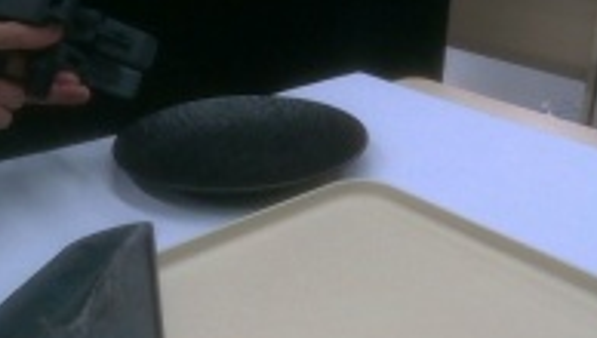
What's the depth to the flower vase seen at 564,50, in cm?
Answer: I can't see the flower vase here.
I want to know how far the spot at pixel 281,247 is from the camera. Use cm.
Answer: 43.6 cm.
Between the spot at pixel 136,139 and the plate seen at 241,142, what's the distance, in cm?
Answer: 8.8 cm.
